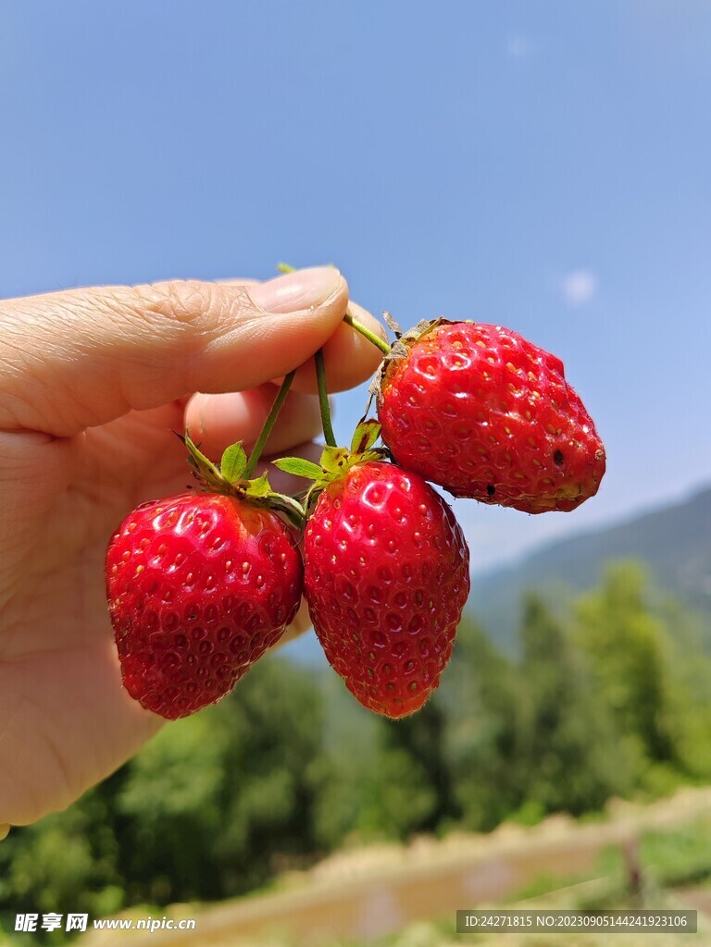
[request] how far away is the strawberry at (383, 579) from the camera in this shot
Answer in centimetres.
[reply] Approximately 14.7 cm
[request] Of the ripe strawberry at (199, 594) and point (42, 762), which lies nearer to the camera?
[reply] The ripe strawberry at (199, 594)
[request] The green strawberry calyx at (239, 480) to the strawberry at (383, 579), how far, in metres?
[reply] Approximately 0.030 m
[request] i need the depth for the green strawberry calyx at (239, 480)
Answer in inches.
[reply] Approximately 6.2 in
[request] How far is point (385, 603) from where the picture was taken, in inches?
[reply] Approximately 5.8 in
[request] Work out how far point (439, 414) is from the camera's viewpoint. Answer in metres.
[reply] Approximately 0.146 m
